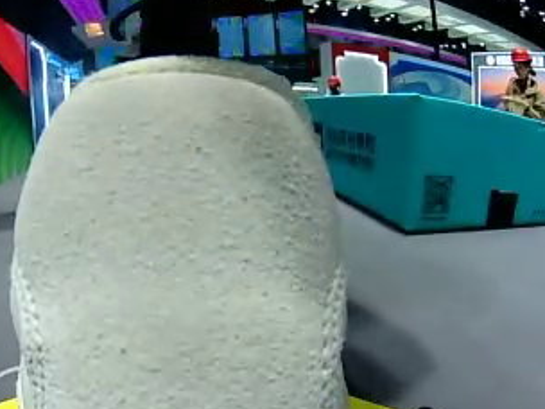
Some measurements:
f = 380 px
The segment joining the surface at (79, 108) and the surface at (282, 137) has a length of four centimetres.
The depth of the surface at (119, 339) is five centimetres.
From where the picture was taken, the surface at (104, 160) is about six centimetres away.
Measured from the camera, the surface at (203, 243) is six centimetres away.
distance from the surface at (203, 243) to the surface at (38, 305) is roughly three centimetres
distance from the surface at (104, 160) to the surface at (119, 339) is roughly three centimetres
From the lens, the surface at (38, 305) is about five centimetres away.
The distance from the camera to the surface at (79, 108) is six centimetres.
